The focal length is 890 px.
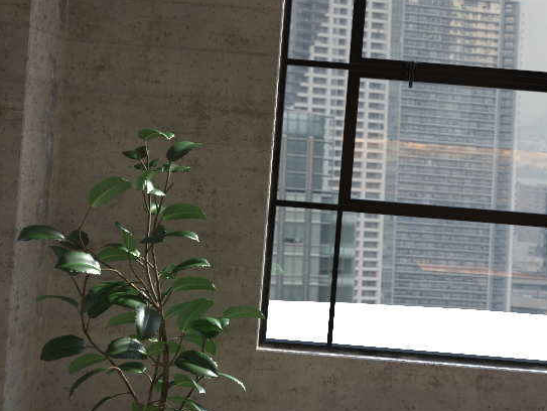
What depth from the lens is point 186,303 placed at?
3482 mm

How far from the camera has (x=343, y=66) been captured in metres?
3.90

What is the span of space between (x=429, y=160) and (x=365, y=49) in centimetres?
57

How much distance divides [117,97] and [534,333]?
83.1 inches

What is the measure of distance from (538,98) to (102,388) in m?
2.30

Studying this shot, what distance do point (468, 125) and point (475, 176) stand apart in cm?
23

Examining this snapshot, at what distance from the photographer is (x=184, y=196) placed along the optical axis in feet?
12.9

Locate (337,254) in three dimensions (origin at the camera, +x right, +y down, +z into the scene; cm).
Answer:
(29, 22, 396)

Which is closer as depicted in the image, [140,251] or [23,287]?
[23,287]

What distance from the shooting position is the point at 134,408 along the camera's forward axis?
11.9ft

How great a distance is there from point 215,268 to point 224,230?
17 cm

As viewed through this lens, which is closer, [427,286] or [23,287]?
[23,287]

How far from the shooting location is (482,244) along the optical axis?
3.92 metres

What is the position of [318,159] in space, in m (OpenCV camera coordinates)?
(0.20, -0.20, 3.94)

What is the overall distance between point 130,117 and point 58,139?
325 millimetres

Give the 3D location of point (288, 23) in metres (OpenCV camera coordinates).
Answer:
(0.07, -0.80, 3.89)

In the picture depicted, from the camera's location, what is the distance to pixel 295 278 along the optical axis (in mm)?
3986

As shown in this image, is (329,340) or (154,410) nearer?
(154,410)

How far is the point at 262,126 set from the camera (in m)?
3.88

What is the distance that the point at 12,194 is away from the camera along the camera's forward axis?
139 inches

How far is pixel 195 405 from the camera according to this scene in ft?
10.8
